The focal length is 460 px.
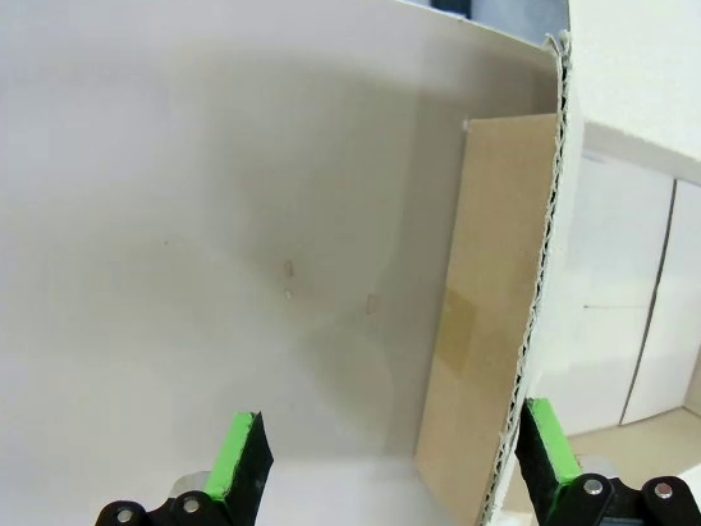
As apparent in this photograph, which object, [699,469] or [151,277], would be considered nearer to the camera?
[151,277]

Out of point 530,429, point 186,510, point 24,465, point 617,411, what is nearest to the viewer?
point 186,510

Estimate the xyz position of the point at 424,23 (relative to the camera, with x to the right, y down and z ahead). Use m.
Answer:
(0.045, -0.149, 0.260)

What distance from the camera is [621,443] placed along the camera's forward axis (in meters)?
0.359

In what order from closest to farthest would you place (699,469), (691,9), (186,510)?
(186,510) < (691,9) < (699,469)

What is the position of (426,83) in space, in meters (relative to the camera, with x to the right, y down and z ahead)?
(0.046, -0.110, 0.269)

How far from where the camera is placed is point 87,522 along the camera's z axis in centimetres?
27.0

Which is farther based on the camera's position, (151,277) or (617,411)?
(617,411)

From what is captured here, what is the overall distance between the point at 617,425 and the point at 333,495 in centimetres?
28.6

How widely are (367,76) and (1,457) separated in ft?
1.173

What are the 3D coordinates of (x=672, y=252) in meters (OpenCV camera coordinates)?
(0.297, -0.012, 0.358)

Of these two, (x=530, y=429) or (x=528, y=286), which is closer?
(x=530, y=429)

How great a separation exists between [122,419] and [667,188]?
464mm

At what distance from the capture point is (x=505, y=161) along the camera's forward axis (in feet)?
0.781

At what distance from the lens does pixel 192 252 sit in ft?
0.834

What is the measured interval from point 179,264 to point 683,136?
11.87 inches

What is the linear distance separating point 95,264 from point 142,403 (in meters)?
0.093

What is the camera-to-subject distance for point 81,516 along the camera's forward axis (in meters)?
0.267

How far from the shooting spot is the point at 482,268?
25.7cm

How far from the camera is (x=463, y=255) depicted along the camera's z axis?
27.9 centimetres

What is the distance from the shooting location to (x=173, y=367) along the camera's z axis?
0.265 meters

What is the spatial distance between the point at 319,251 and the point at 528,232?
121 millimetres

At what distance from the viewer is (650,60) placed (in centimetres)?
20.1
